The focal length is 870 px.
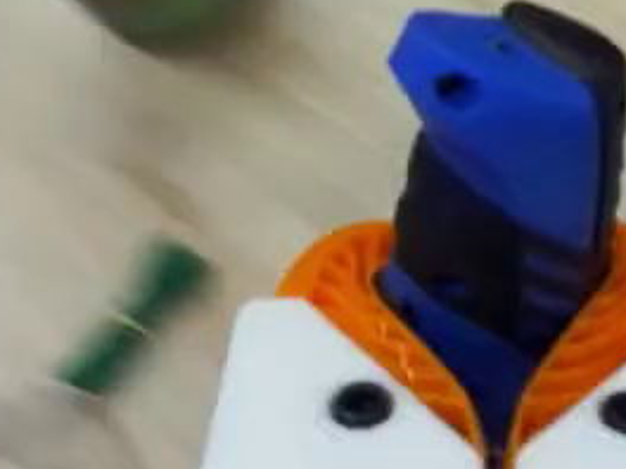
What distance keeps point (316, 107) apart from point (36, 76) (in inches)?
8.01

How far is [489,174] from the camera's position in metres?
0.16

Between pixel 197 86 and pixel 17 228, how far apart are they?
0.465 feet

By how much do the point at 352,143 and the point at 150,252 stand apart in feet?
0.45

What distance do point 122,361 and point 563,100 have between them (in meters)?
0.42

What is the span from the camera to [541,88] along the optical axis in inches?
6.00

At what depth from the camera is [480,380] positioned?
17.3cm

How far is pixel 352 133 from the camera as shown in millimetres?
546

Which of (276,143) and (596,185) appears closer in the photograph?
(596,185)

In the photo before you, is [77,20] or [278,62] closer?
[278,62]

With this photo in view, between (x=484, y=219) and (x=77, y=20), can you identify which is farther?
(x=77, y=20)

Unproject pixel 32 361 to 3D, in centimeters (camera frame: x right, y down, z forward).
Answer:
(-15.9, 7.2, 54.8)

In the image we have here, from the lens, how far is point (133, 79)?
0.61 m

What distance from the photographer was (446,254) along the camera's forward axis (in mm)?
169

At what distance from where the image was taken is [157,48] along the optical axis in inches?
24.28

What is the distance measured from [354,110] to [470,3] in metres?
0.11

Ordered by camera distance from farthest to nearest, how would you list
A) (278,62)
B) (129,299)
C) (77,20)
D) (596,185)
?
1. (77,20)
2. (278,62)
3. (129,299)
4. (596,185)

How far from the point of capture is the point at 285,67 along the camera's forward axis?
1.906 ft

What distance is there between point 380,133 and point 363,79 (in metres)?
0.04

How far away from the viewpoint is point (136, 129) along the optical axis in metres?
0.59

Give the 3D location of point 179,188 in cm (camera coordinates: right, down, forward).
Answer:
(-8.1, -3.0, 56.7)

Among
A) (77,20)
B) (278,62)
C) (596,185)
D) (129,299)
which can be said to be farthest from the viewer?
(77,20)

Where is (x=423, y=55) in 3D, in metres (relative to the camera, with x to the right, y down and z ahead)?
(0.021, -0.034, 0.161)
